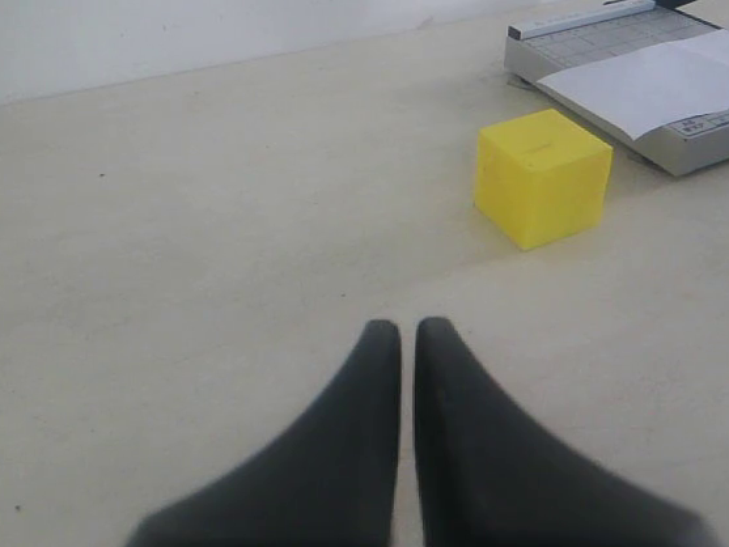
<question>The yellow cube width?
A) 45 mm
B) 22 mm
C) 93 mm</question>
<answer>C</answer>
